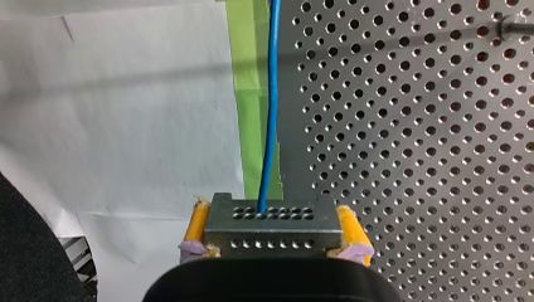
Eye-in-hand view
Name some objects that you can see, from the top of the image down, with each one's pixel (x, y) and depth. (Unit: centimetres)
green tape strip: [248, 24]; 35.5 cm
white paper sheet: [112, 122]; 45.0 cm
black fabric: [34, 267]; 49.6 cm

